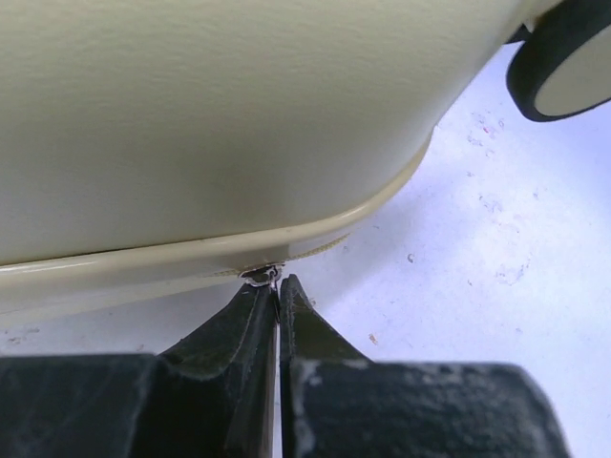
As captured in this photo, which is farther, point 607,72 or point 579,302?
point 579,302

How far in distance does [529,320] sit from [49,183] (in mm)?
305

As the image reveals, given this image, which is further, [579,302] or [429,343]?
[579,302]

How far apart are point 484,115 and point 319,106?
33.7cm

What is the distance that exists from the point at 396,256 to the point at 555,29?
185 mm

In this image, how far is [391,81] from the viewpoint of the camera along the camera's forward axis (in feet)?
0.225

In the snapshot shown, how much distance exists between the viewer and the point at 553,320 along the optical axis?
0.293 metres

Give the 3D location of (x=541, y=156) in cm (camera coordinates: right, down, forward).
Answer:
(20.2, -6.2, 35.9)

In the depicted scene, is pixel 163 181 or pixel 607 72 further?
pixel 607 72

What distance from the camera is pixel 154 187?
7.0cm

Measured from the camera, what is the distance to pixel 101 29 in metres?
0.048

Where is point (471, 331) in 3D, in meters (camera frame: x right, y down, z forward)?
(0.107, 0.066, 0.269)

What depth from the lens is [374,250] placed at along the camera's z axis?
0.894ft

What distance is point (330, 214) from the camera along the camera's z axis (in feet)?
0.337

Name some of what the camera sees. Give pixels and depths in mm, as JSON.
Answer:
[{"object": "luggage", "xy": [176, 114], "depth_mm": 59}]

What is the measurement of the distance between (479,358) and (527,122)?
224 mm

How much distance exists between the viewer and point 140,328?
0.693 ft

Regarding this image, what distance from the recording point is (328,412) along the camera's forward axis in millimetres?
31
